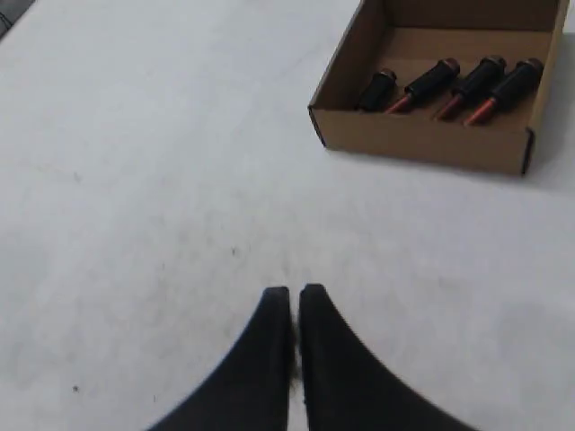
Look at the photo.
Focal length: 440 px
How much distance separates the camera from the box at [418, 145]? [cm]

about 35 centimeters

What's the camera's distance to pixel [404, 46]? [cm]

about 45 centimeters

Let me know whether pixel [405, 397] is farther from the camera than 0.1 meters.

no

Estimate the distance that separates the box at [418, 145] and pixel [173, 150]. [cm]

about 26 centimeters

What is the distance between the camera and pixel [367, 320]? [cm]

about 31 centimeters

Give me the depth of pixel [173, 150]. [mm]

about 478 millimeters

